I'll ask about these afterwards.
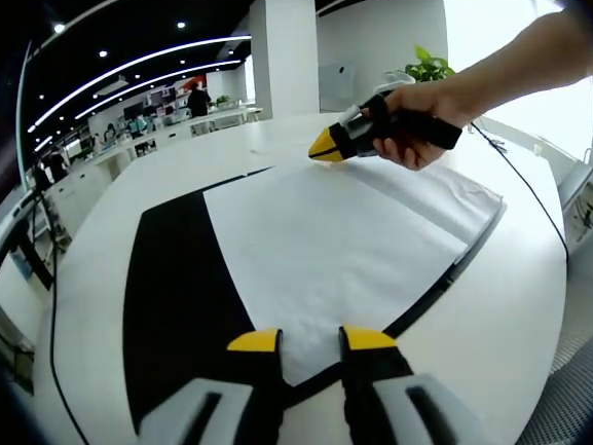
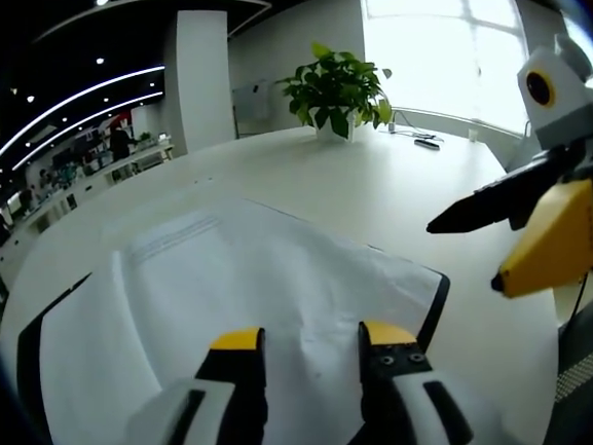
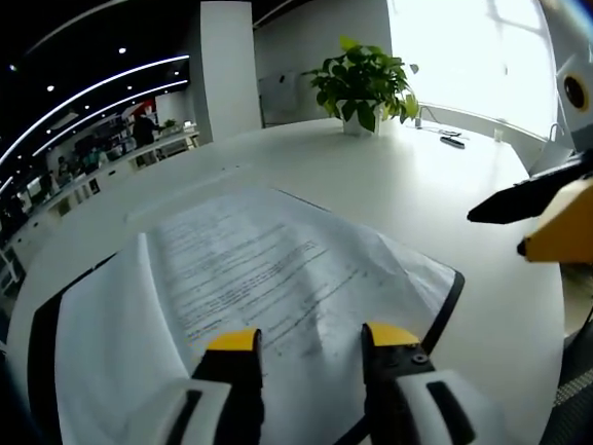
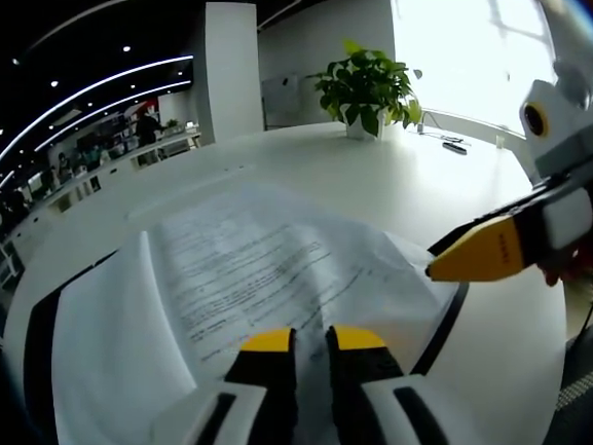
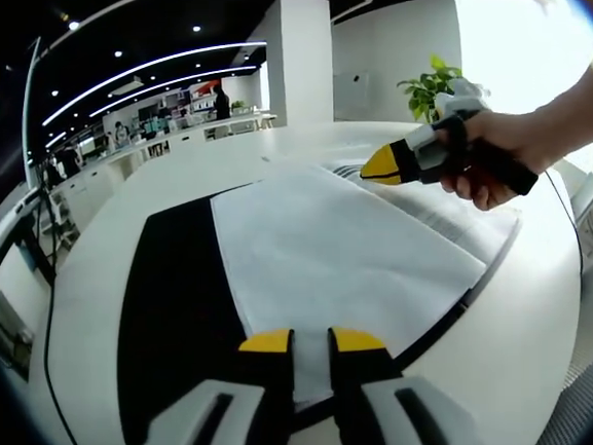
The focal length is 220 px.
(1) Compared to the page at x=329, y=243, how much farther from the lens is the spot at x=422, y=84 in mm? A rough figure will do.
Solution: ~434 millimetres.
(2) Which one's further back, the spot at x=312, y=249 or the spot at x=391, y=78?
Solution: The spot at x=391, y=78.
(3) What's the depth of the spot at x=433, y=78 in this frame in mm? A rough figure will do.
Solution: ~570 millimetres.
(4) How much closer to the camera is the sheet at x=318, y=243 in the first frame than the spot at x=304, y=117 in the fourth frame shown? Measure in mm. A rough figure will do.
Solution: 2699 millimetres.
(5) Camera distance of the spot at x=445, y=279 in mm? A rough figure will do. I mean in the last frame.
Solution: ~132 millimetres.
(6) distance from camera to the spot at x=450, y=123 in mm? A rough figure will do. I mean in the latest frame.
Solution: ~160 millimetres.
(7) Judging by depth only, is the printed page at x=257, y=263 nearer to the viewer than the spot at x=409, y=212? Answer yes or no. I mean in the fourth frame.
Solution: Yes.
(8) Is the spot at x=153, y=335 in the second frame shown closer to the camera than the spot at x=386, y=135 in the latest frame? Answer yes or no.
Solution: Yes.
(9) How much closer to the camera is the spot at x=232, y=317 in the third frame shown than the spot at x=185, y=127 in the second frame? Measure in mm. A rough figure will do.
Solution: 2092 millimetres.
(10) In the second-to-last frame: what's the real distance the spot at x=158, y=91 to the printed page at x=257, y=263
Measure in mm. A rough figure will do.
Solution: ~7216 millimetres.
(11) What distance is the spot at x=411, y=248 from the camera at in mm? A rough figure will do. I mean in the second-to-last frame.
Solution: ~166 millimetres.
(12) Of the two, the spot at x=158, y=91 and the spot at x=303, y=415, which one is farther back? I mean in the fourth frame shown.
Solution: The spot at x=158, y=91.
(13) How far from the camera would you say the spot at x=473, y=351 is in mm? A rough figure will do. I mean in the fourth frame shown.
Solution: ~86 millimetres.
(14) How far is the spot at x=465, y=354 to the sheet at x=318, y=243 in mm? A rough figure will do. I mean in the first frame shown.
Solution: ~147 millimetres.
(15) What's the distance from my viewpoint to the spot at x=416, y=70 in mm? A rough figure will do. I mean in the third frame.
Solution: ~537 millimetres.
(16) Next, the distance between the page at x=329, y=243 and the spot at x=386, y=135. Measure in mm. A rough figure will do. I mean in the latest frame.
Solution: ~714 millimetres.
